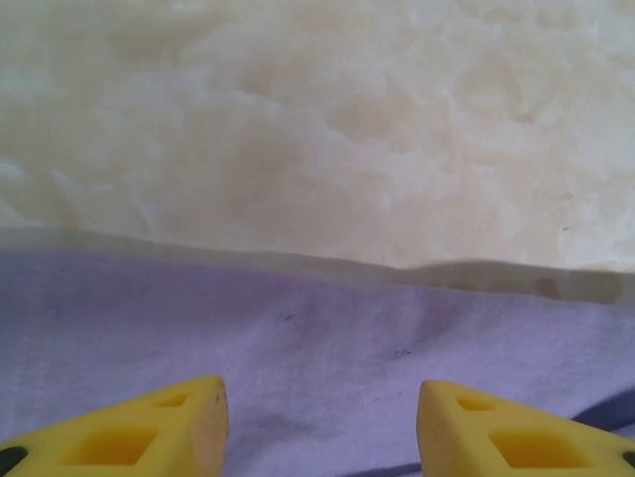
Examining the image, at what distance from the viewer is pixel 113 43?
169mm

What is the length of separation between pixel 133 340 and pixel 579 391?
0.15 metres

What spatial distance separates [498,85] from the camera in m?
0.19

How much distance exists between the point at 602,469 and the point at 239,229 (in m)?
0.13

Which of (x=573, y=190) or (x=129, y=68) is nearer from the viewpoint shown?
(x=129, y=68)

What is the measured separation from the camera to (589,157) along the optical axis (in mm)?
198

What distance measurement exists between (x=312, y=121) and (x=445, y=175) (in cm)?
5.6

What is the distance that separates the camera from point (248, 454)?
0.510 feet

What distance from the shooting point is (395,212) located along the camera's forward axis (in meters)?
0.18

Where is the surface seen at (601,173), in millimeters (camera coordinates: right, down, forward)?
(119, -27, 198)

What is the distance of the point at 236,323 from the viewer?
0.526 ft

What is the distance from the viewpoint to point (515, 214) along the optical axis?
190 millimetres

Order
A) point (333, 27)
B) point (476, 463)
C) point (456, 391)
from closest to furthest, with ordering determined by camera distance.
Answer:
point (476, 463), point (456, 391), point (333, 27)

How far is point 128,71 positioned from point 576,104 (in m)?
0.18

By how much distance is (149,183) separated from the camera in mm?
168

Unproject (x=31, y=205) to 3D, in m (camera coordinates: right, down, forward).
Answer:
(-0.097, -0.011, 0.161)

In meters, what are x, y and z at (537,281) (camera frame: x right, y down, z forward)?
(0.087, 0.017, 0.190)

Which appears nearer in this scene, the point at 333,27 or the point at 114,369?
the point at 114,369

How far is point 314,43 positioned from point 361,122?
0.04 meters

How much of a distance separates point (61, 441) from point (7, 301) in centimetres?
11.1

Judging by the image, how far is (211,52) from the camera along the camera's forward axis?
0.572 ft

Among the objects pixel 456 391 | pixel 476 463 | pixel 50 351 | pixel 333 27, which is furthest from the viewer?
pixel 333 27

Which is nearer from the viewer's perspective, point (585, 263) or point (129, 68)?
point (129, 68)
